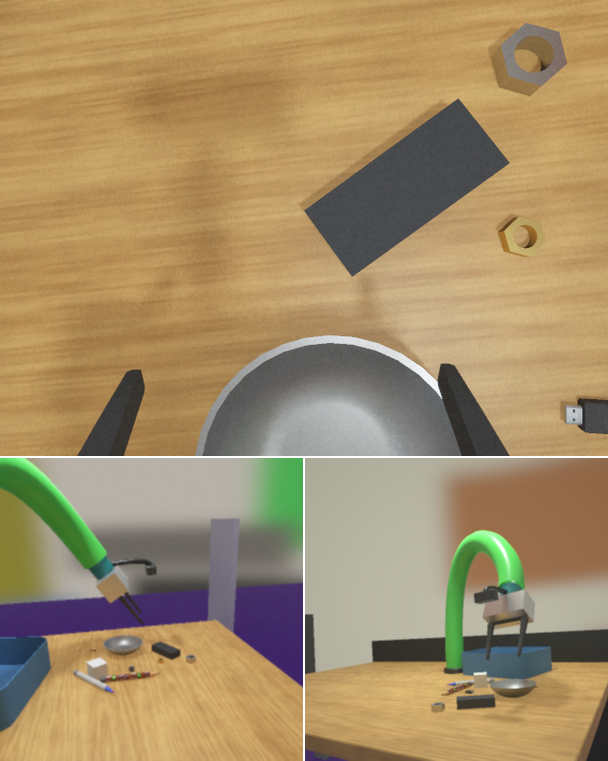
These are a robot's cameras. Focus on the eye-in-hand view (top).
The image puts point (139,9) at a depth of 9.5 inches.
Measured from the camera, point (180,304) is 9.0 inches away.
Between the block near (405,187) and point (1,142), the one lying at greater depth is point (1,142).
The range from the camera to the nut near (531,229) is 8.4 inches.
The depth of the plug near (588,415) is 8.0 inches.
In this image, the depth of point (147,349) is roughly 9.0 inches.
